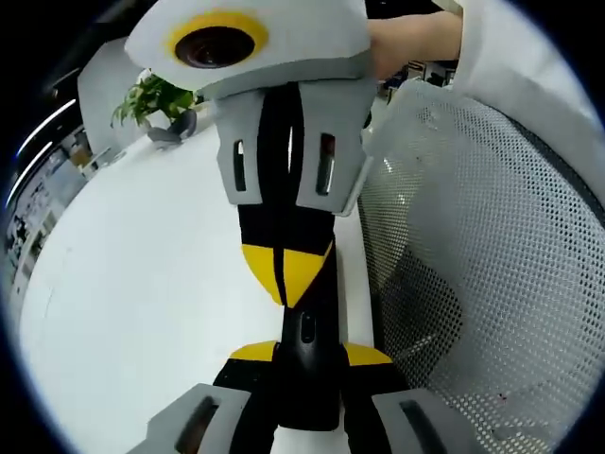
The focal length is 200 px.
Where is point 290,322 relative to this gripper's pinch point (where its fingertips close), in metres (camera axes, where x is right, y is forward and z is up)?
(-0.011, -0.006, 0.001)

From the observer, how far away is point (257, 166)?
0.293 feet

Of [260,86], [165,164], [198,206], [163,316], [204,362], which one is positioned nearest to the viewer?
[260,86]

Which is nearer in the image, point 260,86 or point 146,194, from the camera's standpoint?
point 260,86

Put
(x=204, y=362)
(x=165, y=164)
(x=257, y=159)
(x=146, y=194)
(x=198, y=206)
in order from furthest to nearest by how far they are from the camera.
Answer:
(x=165, y=164)
(x=146, y=194)
(x=198, y=206)
(x=204, y=362)
(x=257, y=159)

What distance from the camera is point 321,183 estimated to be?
8.7 centimetres

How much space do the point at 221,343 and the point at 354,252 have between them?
0.141 metres

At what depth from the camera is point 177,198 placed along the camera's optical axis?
0.250 meters

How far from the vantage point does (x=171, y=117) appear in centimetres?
41.4

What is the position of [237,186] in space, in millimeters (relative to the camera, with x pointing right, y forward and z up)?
(-39, 97, 29)

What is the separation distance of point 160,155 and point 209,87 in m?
0.534

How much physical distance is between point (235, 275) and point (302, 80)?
15.7cm

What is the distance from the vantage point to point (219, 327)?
13.7 cm

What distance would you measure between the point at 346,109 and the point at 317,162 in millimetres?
26

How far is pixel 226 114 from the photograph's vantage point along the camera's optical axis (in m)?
0.078

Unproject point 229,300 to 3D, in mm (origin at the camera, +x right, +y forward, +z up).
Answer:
(-70, 153, -48)

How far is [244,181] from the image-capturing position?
3.85 inches

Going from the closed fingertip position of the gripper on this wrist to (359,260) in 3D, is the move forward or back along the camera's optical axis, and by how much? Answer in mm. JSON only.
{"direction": "forward", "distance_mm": 53}

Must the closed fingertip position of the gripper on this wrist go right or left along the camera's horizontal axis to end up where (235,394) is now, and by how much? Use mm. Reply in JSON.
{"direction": "left", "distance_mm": 25}

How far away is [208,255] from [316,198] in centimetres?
14.6

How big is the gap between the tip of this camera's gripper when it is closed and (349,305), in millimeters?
41

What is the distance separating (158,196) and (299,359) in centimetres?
33.4

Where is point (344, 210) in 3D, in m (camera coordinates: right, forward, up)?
(0.015, 0.088, 0.015)

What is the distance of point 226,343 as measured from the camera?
0.422 ft

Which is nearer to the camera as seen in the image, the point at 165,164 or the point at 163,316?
the point at 163,316

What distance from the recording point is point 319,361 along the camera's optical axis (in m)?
0.101

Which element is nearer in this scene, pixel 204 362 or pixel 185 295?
pixel 204 362
